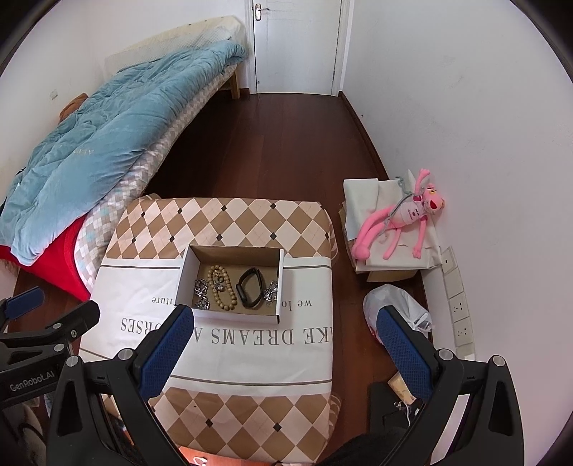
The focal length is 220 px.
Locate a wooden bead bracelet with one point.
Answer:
(223, 289)

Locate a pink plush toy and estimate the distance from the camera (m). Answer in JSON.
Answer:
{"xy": [398, 222], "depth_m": 0.779}

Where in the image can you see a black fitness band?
[250, 287]

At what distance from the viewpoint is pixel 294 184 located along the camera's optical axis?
47.36 inches

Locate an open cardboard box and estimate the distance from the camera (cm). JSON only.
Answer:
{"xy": [186, 267], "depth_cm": 37.8}

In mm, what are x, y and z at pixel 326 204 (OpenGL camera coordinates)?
(222, 207, -1136)

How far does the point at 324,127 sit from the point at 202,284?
5.207ft

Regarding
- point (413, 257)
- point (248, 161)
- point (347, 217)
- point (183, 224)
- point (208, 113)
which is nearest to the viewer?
point (183, 224)

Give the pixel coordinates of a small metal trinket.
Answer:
(271, 291)

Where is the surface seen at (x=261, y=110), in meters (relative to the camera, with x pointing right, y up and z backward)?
(-0.207, 1.188, -1.703)

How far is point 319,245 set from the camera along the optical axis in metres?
0.471

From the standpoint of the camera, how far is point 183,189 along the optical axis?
1178mm

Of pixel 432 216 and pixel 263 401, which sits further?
pixel 432 216

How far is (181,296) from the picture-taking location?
0.350 metres

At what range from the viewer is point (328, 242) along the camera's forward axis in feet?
1.580

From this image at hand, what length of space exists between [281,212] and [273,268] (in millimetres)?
146

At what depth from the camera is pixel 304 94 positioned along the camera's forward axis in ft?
6.394

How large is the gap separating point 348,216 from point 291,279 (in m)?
0.551

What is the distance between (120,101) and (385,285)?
1730mm

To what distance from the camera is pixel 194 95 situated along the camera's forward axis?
0.935 m

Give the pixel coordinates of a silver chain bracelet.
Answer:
(202, 292)

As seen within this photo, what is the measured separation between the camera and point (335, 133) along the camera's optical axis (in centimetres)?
151.0
